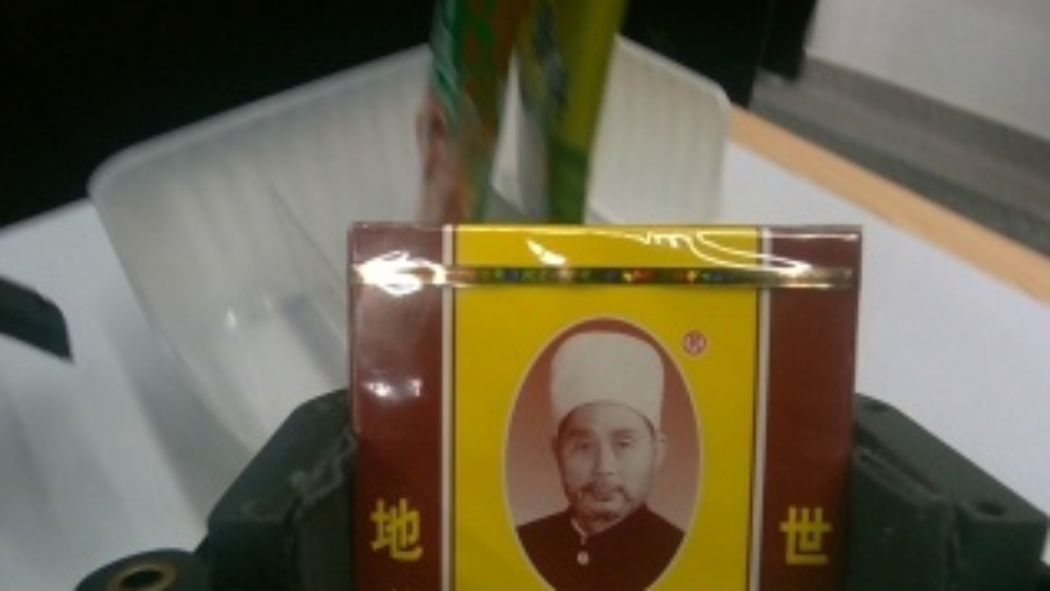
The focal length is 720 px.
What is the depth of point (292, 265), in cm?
35.5
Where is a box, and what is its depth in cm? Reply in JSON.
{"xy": [605, 368], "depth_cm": 8.4}
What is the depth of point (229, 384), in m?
0.33
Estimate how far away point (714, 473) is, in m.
0.09
